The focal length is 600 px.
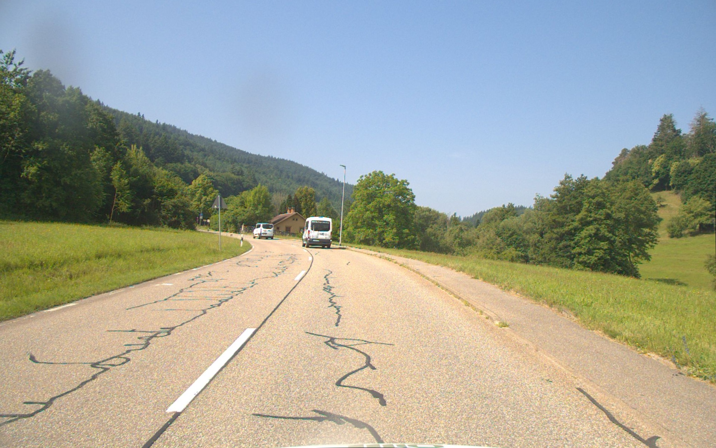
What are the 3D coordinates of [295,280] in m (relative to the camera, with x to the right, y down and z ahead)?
(-1.91, 1.60, 16.80)

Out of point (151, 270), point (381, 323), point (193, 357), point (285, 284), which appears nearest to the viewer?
point (193, 357)

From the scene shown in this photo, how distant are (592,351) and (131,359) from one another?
5.53 m

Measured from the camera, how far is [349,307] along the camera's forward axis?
11.3 meters

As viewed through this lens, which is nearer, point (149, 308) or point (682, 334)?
point (682, 334)

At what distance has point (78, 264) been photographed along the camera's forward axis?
51.8 ft

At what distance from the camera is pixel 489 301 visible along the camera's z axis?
1171 centimetres

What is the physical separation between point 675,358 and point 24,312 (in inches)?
378

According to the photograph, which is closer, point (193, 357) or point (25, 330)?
point (193, 357)

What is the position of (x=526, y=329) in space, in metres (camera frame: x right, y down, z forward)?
(2.42, 1.54, 8.93)

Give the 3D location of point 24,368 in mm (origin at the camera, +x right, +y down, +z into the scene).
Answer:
(-3545, 1472, 6294)

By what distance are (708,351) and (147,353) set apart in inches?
258

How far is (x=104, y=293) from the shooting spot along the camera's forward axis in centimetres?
1279

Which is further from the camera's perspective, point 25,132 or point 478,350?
point 25,132

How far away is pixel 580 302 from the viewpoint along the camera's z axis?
433 inches

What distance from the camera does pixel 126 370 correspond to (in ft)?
20.4

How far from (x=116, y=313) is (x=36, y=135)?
193ft

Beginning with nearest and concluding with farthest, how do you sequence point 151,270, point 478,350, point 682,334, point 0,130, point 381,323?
point 478,350 → point 682,334 → point 381,323 → point 151,270 → point 0,130

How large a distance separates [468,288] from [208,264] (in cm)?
1197

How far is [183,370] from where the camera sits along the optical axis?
249 inches

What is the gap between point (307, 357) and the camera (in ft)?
23.1

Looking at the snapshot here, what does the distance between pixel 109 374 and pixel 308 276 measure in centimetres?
1233

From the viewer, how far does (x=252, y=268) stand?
2157cm
